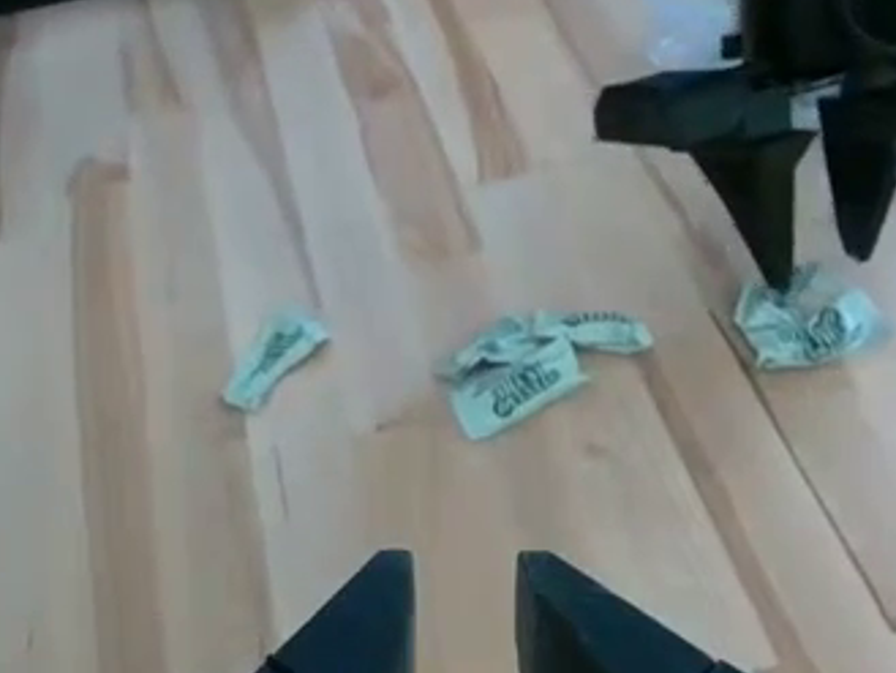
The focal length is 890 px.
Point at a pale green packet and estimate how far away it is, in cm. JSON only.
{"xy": [290, 333], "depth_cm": 42.6}
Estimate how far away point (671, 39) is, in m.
0.527
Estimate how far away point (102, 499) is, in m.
0.387
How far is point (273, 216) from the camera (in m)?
0.478
